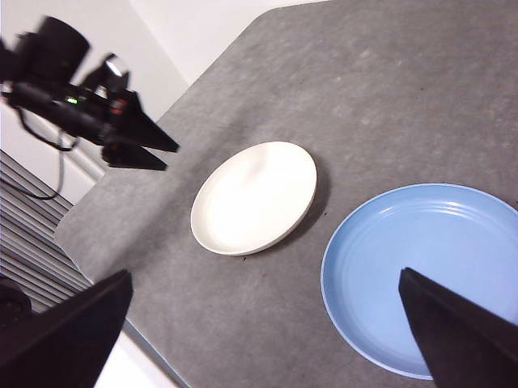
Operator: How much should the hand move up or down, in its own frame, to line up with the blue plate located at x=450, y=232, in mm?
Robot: down by 101mm
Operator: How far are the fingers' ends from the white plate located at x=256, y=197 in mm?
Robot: about 417mm
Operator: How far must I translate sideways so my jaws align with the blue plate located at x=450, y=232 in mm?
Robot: right by 188mm
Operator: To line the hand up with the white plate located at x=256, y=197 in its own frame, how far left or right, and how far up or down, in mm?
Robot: left by 14mm, down by 130mm
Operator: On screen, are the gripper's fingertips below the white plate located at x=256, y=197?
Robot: yes
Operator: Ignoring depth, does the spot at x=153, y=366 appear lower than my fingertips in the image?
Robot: yes
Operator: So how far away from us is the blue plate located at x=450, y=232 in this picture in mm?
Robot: about 374mm
